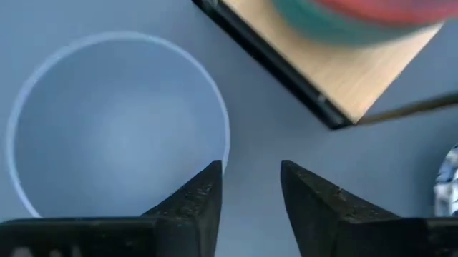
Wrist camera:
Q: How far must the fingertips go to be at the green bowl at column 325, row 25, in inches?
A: About 4.3 inches.
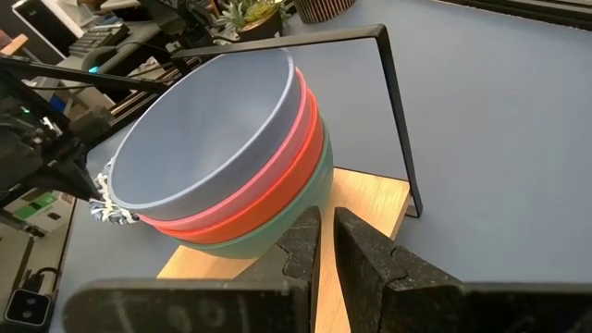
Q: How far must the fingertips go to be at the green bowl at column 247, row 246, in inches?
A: About 3.6 inches.
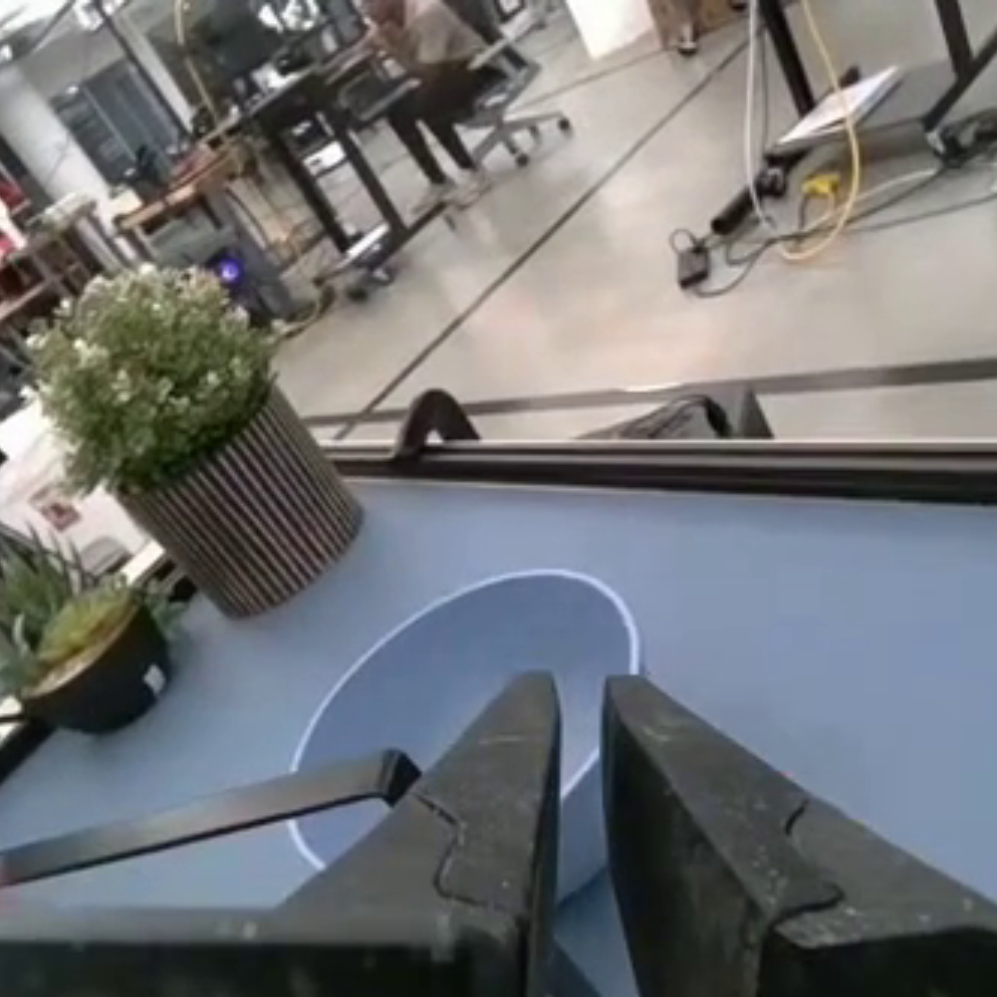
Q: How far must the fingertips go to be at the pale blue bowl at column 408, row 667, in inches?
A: About 10.3 inches.
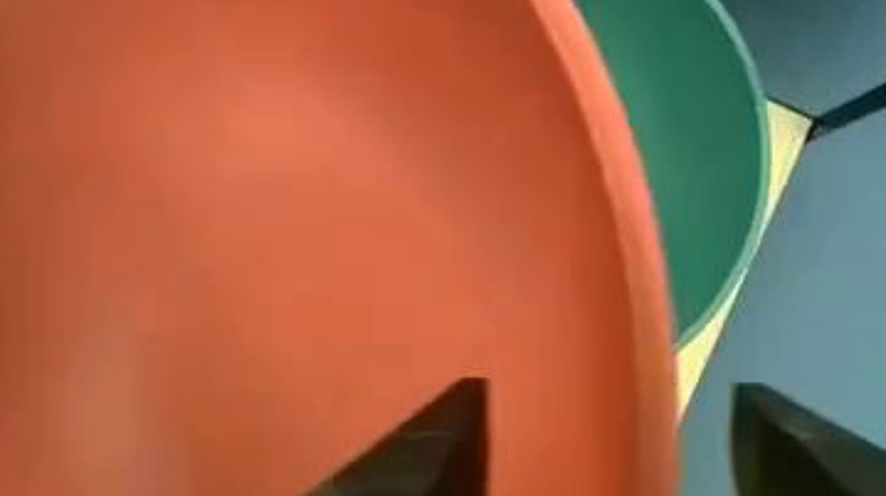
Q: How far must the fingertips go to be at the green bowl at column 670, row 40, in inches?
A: About 6.5 inches.
